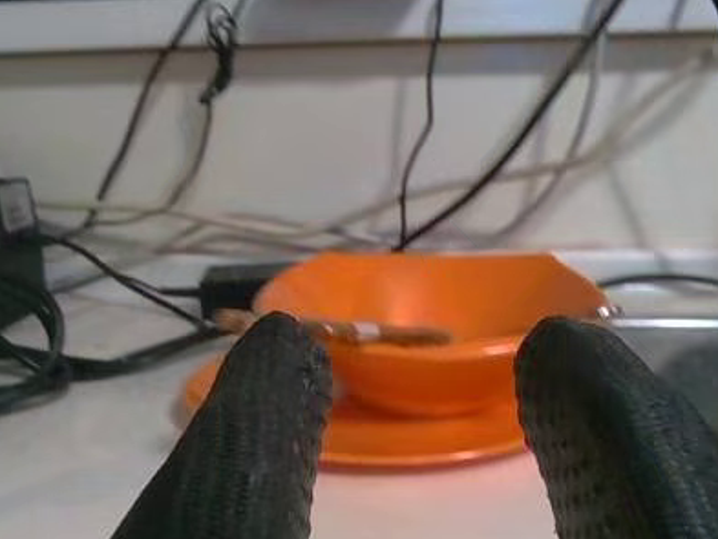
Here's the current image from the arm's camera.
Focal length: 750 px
Question: Tell which is farther away: the surface at x=101, y=311 or the orange bowl near x=417, y=351.
A: the orange bowl near x=417, y=351 B: the surface at x=101, y=311
Answer: B

Question: Checking: how far is the surface at x=282, y=335 from my camera right now?
A: 9.4 cm B: 5.1 cm C: 17.0 cm D: 2.8 cm
Answer: A

Question: Give the depth of the surface at x=209, y=55 relative to the camera.
A: 119.3 cm B: 60.8 cm
Answer: B

Question: More than 30 cm between the camera and the surface at x=178, y=97?
A: Yes B: No
Answer: A

Question: The orange bowl near x=417, y=351 is how far from the surface at x=282, y=335?
A: 12.1 cm B: 24.3 cm
Answer: B

Question: Depth ordering question: the surface at x=510, y=126 in front of the surface at x=238, y=357 relative to the camera?
A: No B: Yes
Answer: A

Question: So how far away from us is the surface at x=287, y=205 in this picture?
A: 17.1 cm B: 40.5 cm C: 62.4 cm D: 26.3 cm
Answer: C

Question: Please estimate how far the surface at x=510, y=126 lies from the surface at x=178, y=97.
A: 27.3 cm B: 40.0 cm
Answer: A

